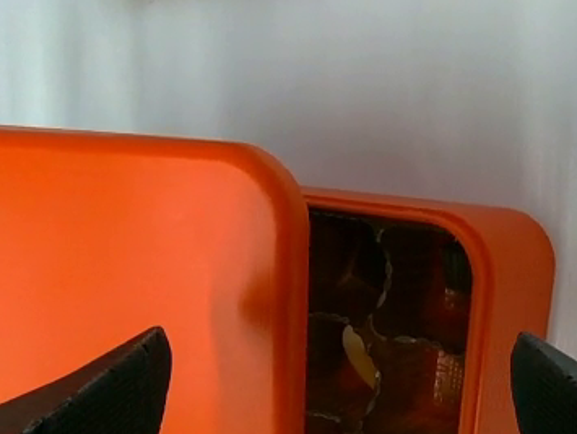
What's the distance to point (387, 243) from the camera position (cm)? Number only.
23.7

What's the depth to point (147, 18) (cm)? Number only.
41.1

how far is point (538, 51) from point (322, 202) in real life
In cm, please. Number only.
9.9

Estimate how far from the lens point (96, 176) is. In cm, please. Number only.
17.6

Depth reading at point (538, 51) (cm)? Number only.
23.5

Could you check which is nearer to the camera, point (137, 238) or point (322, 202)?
point (137, 238)

